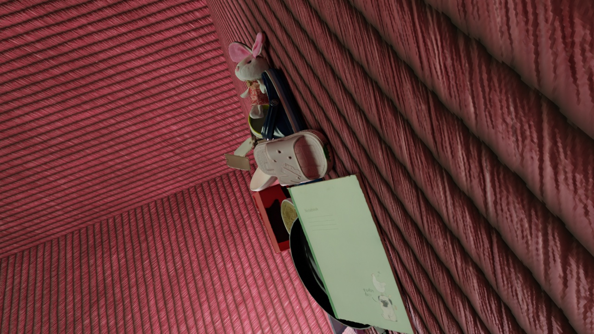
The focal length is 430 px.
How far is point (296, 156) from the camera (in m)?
0.784
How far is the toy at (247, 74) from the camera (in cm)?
102.2
